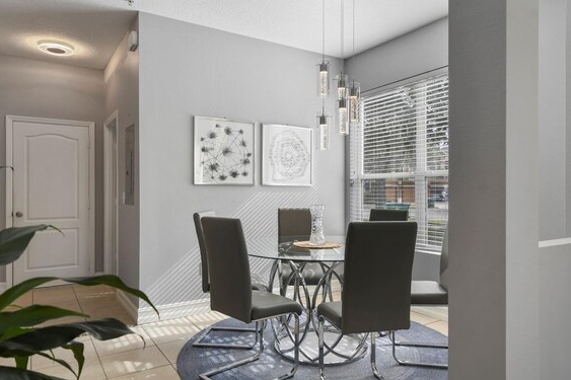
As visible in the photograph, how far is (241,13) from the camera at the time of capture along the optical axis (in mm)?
3714

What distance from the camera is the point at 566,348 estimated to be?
6.54ft

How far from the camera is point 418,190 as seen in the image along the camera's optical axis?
4055mm

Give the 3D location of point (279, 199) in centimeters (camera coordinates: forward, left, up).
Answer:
(453, 7, -10)

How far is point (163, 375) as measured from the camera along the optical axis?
257cm

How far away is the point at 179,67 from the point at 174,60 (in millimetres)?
72

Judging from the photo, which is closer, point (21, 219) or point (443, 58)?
point (443, 58)

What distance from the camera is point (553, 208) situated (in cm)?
298

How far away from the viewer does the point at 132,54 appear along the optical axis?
3959 millimetres

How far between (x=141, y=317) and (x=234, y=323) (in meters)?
0.84

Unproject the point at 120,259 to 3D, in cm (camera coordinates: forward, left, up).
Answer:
(455, 182, -77)

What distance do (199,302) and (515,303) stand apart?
3144 mm

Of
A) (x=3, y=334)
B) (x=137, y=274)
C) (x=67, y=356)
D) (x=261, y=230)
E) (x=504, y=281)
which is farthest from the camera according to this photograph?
(x=261, y=230)

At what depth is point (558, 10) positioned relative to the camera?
296cm

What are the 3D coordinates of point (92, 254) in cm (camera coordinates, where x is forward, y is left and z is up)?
(551, 257, -87)

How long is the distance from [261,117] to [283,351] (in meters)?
2.44

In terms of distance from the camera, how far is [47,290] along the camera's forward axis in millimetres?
4940

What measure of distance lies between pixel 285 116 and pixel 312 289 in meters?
1.97

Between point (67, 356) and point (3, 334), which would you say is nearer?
point (3, 334)

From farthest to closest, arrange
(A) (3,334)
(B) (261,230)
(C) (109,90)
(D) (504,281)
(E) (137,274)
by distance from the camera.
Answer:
1. (C) (109,90)
2. (B) (261,230)
3. (E) (137,274)
4. (D) (504,281)
5. (A) (3,334)

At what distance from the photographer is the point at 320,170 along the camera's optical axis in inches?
192

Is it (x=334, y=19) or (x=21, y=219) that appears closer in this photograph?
(x=334, y=19)

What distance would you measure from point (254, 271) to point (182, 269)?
0.77m
